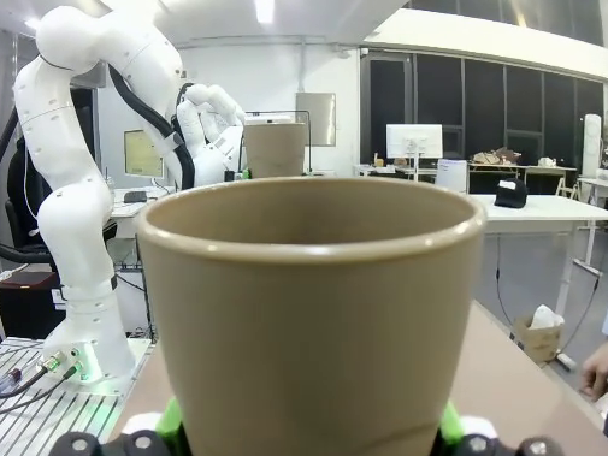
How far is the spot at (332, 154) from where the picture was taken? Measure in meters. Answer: 5.9m
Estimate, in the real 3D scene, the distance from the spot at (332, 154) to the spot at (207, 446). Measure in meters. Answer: 5.9m
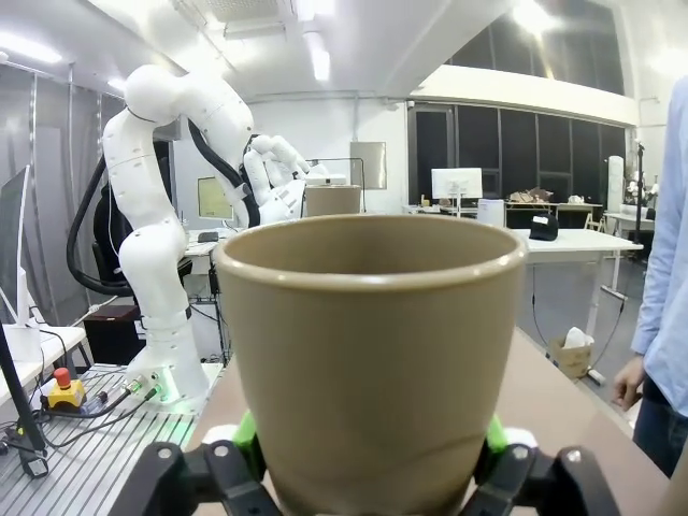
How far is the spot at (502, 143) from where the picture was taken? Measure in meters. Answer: 5.5m
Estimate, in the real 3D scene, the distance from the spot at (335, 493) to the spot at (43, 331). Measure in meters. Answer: 1.1m
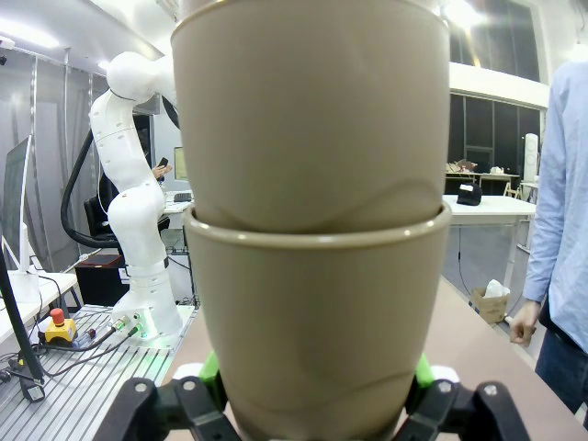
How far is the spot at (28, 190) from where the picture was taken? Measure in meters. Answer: 2.7m
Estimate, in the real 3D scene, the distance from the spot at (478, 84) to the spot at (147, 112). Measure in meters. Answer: 6.1m
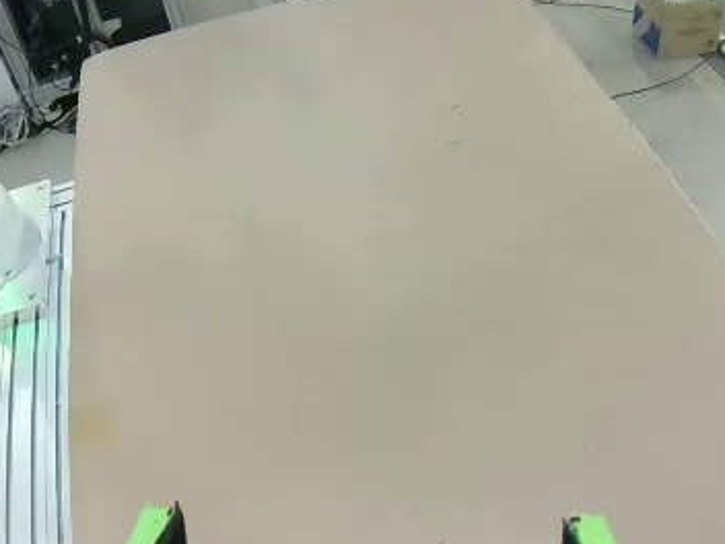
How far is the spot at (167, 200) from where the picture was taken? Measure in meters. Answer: 0.7m
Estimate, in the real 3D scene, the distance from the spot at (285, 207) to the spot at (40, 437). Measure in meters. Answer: 0.4m
